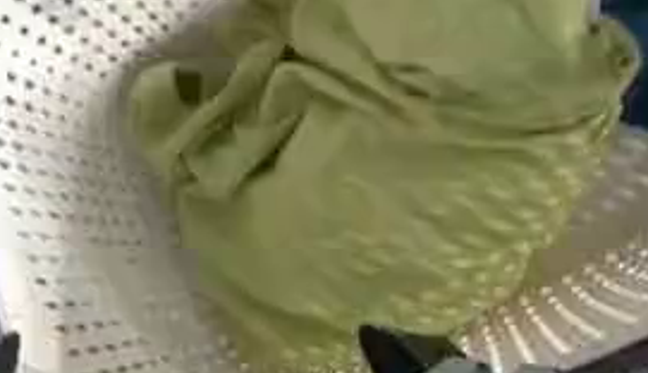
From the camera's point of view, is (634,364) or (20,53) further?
(20,53)

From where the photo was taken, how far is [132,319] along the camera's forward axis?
16.31 inches

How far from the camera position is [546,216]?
38.7 centimetres

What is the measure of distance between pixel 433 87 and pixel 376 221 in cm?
7.5

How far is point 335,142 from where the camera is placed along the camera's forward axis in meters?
0.395

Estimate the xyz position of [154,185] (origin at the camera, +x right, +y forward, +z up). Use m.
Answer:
(-0.103, 0.468, 0.001)

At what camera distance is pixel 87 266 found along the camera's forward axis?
1.320 ft

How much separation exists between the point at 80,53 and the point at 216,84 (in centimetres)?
8.7

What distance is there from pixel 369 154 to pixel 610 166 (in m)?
0.154

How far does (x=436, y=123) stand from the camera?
36.7 cm

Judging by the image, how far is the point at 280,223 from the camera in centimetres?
42.1

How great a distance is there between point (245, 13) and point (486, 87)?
7.65 inches

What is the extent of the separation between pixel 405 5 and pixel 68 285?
0.209 meters

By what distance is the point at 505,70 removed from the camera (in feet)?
1.107

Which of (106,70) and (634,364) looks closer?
(634,364)

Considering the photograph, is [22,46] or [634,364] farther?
[22,46]

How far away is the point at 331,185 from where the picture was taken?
400 mm

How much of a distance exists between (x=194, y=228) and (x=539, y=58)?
0.697 ft

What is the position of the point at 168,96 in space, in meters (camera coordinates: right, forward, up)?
(-0.092, 0.459, 0.053)

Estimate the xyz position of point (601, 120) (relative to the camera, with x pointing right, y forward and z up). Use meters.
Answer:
(0.110, 0.352, 0.027)

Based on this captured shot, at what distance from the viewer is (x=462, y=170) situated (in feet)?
1.222
